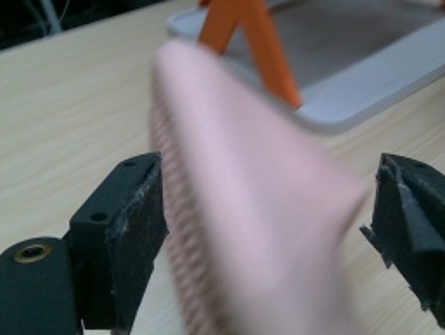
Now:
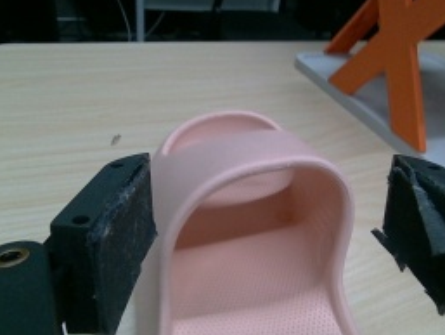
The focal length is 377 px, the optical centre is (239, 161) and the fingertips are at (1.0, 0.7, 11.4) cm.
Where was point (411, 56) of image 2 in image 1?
out of view
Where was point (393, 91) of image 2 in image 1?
[253, 41]
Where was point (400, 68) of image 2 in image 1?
[251, 13]
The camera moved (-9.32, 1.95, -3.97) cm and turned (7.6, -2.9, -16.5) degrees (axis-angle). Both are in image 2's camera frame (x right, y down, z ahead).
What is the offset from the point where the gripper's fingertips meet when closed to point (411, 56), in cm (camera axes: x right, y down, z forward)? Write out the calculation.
Match in image 1: out of view, so can't triangulate
Depth ≈ 31.5 cm
Right of the camera = (x − centre x) × depth ÷ focal length = (411 − 239) × 31.5 ÷ 377 = 14.4 cm
Down from the camera = (y − centre y) × depth ÷ focal length = (56 − 161) × 31.5 ÷ 377 = -8.8 cm
From the fingertips = (right, down, depth) − fingertips = (14.4, -8.8, 31.5) − (1.0, 0.7, 11.4) = (13.4, -9.5, 20.1) cm
Between the fingers? no
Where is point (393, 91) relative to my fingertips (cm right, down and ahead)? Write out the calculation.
Match in image 1: (253, 41)
Lens distortion: small
Corrected for the turn = (253, 41) rotated by (-7.6, 2.9, 16.5) degrees = (297, 104)
Disparity in x = 297 − 393 = -96 px
Pixels from centre = 297 − 239 = 58 px
Depth = (focal length × move right − pixels from centre × move ahead) ÷ disparity = (377 × (-9.32) − 58 × (-3.97)) ÷ (-96) = (-3513.64 − (-230.26)) ÷ (-96) = -3283.38 ÷ (-96) = 34.2 cm
Right of the camera = (x − centre x) × depth ÷ focal length = (393 − 239) × 34.2 ÷ 377 = 14.0 cm
Down from the camera = (y − centre y) × depth ÷ focal length = (91 − 161) × 34.2 ÷ 377 = -6.4 cm
From the fingertips = (right, down, depth) − fingertips = (14.0, -6.4, 34.2) − (1.0, 0.7, 11.4) = (13.0, -7.1, 22.8) cm
Between the fingers? no
